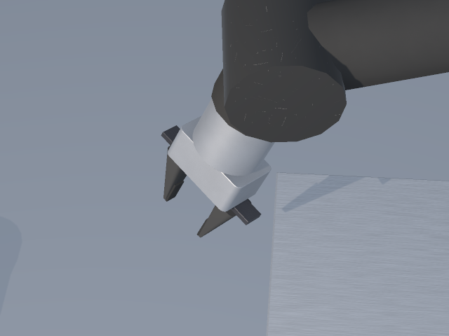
Operator: Of the spot at pixel <55, 74> and the spot at pixel <348, 306>, which lies nearer to the camera? Answer in a sentence.
Robot: The spot at pixel <348, 306> is nearer the lens.
Operator: nearer the camera? the spot at pixel <2, 154> or the spot at pixel <241, 26>
Tell me briefly.
Robot: Should be the spot at pixel <241, 26>.
Operator: How far away from the viewer does the spot at pixel <199, 83> sit? In meters, please. Answer in a sentence.
Robot: I'd estimate 2.50 meters.
Operator: Is the distance from the camera to the spot at pixel <170, 194> smaller than the distance from the camera to the spot at pixel <273, 5>? Reply YES or NO.
Robot: NO
Operator: The spot at pixel <2, 154> and the spot at pixel <348, 306>: distance? In meters, please. Answer in a sentence.
Robot: The distance is about 1.19 meters.
